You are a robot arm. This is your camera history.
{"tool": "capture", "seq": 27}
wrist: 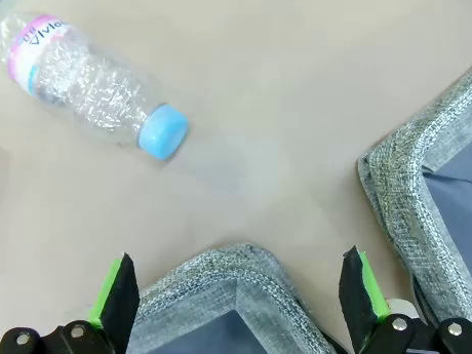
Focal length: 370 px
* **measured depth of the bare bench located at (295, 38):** 24.7 centimeters
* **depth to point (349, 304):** 12.5 centimeters
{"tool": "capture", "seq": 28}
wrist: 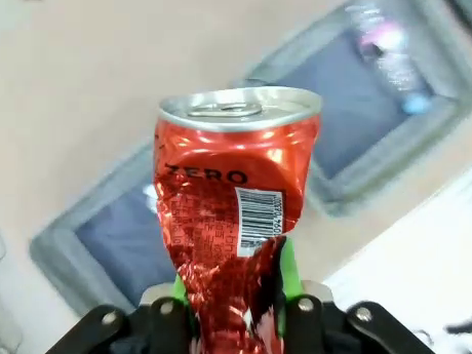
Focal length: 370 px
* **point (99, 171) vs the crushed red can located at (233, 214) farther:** point (99, 171)
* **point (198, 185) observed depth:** 10.7 centimeters
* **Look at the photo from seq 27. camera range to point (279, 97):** 24.5 centimeters
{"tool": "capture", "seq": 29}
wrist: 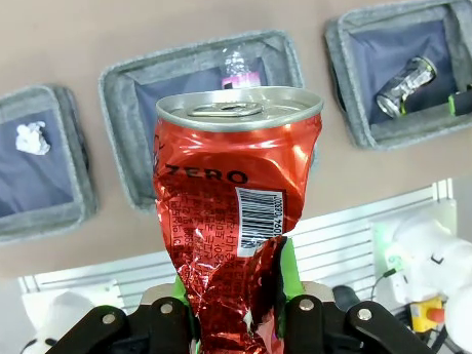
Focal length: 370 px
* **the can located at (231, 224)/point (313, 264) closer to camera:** the can located at (231, 224)
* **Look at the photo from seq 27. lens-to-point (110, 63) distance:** 23.2 centimeters
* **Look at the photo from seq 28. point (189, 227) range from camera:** 11.4 centimeters
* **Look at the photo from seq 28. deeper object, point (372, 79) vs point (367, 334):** point (372, 79)
